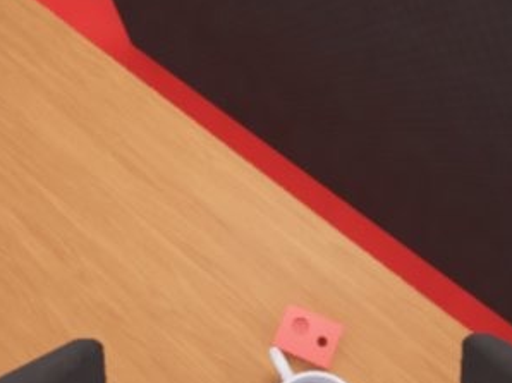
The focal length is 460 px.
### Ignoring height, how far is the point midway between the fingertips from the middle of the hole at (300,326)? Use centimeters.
Approximately 7.9cm.

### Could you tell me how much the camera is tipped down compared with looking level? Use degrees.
Approximately 63 deg.

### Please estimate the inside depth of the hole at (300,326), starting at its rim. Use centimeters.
Approximately 0.9cm.

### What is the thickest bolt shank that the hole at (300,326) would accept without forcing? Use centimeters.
Approximately 2.0cm.

